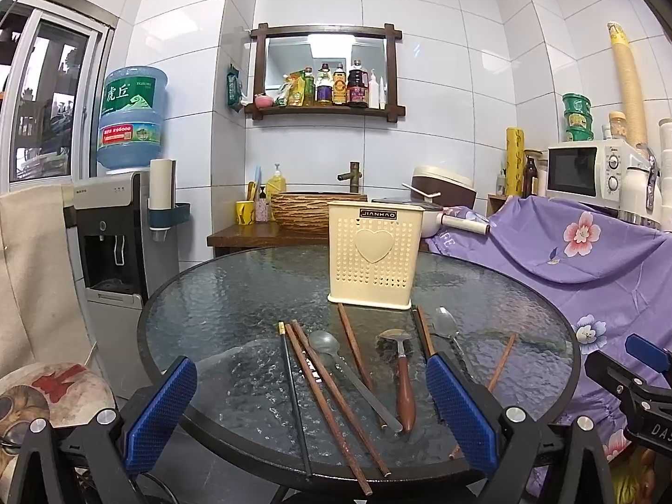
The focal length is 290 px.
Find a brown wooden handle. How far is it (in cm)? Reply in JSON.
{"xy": [404, 403], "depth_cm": 22.4}
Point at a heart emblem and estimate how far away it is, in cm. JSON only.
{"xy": [373, 245], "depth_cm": 41.3}
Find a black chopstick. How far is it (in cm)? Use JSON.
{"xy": [283, 333], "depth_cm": 35.1}
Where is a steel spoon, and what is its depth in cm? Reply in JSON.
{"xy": [321, 342], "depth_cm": 31.8}
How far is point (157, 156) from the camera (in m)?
0.93
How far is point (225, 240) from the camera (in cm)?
100.5
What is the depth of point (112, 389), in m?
1.02
